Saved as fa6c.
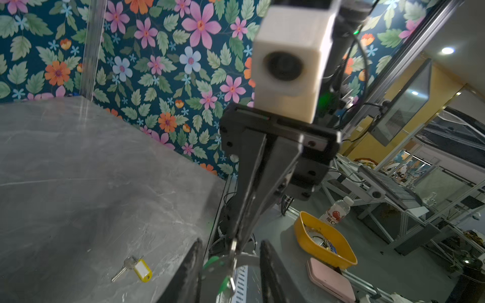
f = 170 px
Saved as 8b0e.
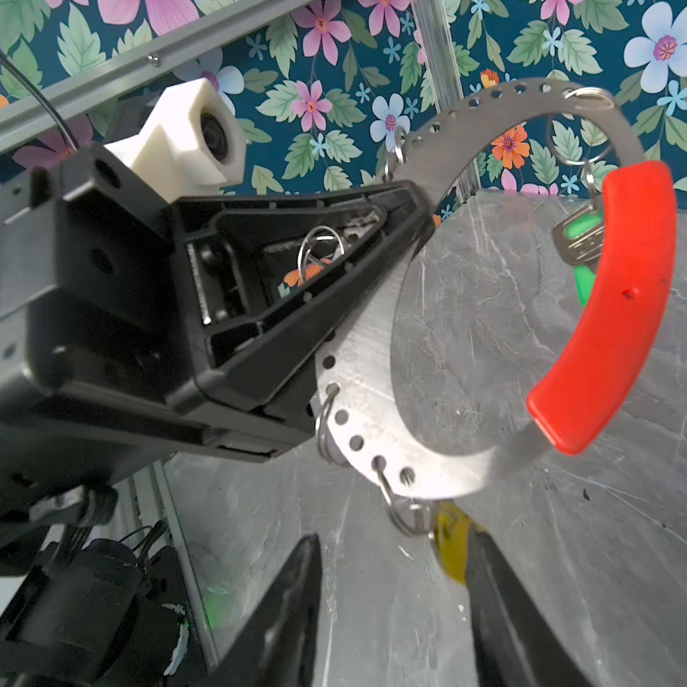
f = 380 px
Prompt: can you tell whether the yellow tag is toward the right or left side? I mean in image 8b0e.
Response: right

